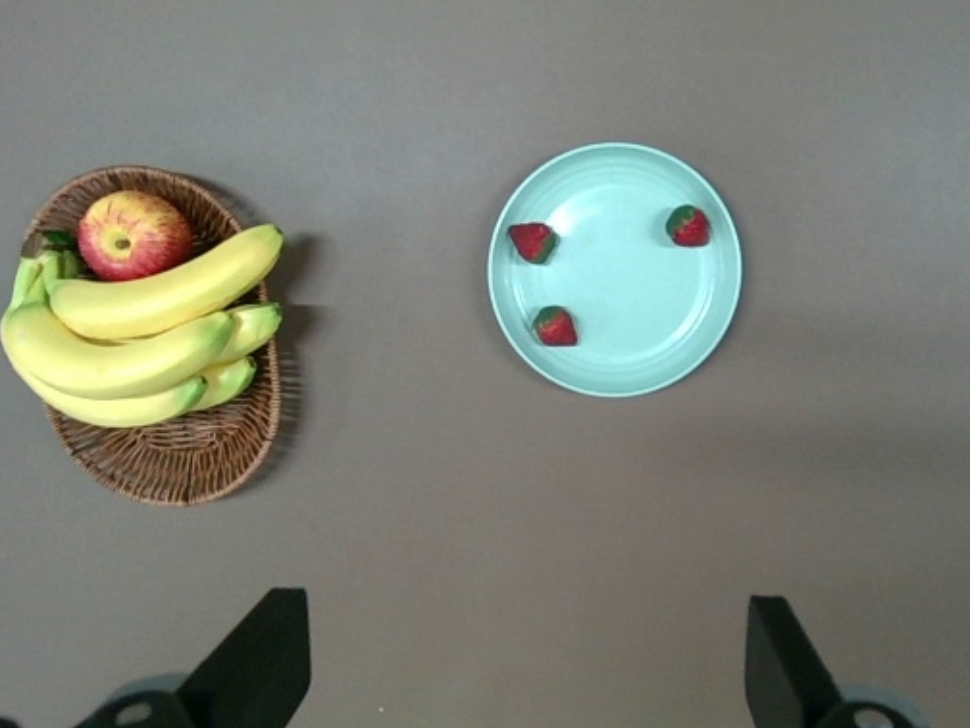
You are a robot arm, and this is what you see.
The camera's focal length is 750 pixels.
would the plate at (618, 284) be more than 11 cm across Yes
What's the distance from my viewpoint to the plate at (618, 284) in cm? Round it. Use a full sentence. The range from the camera to the plate at (618, 284) is 61 cm.
Using depth, how far is the plate at (618, 284) from the berries at (532, 239) in cm? Round it. Use a full sentence. In the real scene, the plate at (618, 284) and the berries at (532, 239) are separated by 8 cm, point to point.
